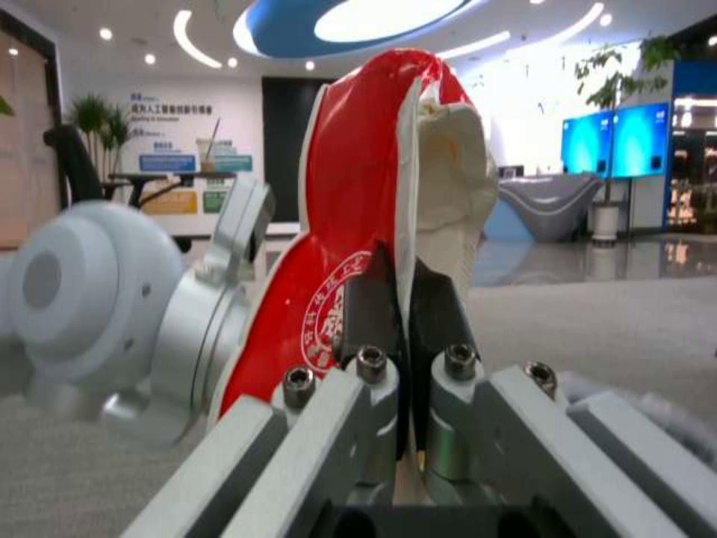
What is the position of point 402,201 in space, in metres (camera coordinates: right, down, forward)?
(0.013, -0.016, 0.115)

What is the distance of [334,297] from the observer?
0.143 m

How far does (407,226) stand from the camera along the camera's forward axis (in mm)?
111

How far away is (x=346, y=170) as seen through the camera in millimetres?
152

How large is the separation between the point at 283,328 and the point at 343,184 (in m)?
0.051

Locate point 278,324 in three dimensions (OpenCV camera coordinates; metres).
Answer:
(-0.033, 0.017, 0.149)

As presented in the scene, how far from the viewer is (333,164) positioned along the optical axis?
156mm

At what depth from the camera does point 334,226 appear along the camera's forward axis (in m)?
0.154

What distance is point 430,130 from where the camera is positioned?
0.128 meters

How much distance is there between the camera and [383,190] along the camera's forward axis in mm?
141

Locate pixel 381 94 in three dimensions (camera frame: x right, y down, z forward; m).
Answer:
(0.008, -0.050, 0.140)

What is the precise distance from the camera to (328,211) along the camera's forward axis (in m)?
0.156

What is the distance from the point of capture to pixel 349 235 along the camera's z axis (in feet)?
0.491
